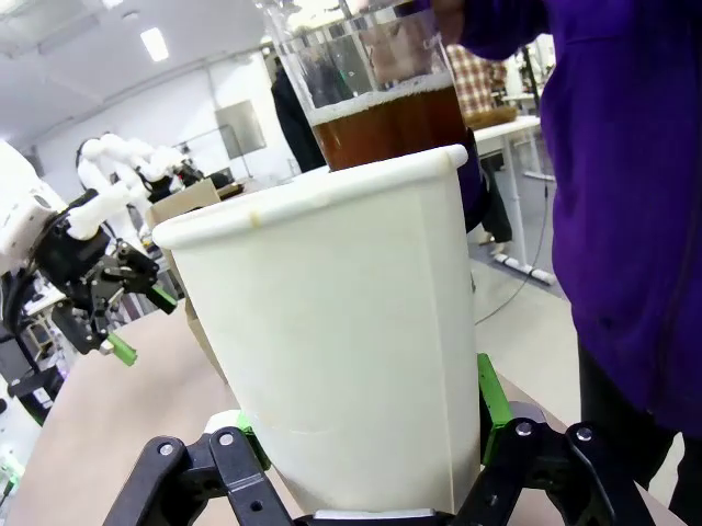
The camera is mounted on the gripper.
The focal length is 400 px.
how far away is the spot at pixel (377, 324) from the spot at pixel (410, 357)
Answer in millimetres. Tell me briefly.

Approximately 11 millimetres.

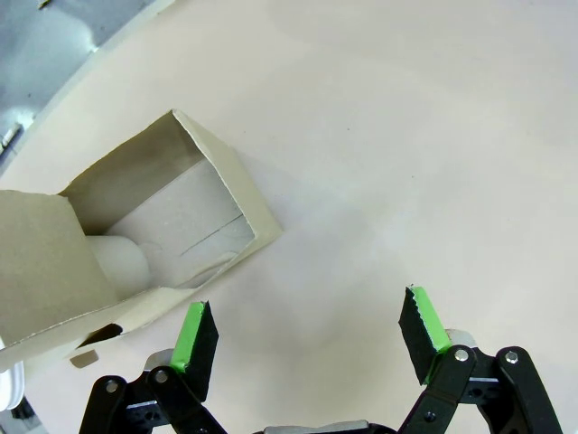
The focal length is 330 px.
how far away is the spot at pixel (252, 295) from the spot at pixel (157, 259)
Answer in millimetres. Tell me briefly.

Approximately 84 millimetres.

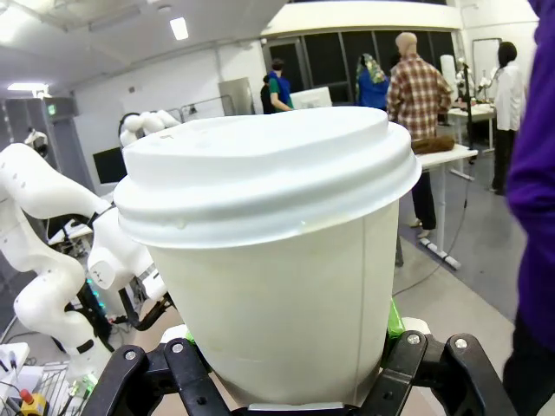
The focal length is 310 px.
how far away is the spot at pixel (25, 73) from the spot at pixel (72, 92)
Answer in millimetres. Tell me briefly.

Approximately 2523 millimetres.

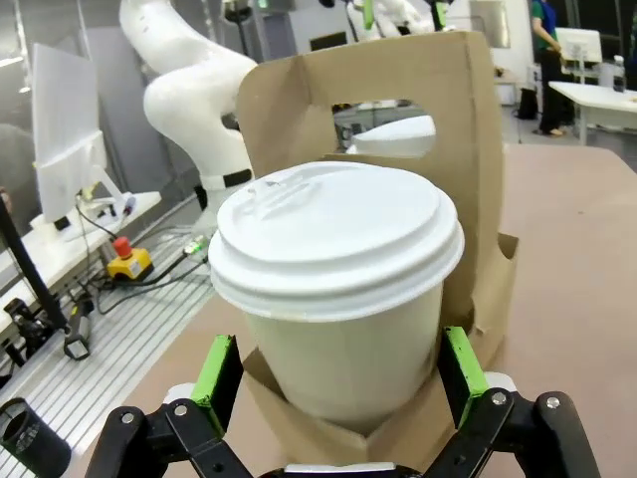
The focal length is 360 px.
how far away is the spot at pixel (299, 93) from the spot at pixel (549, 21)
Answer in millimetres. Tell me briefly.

Approximately 4295 millimetres.

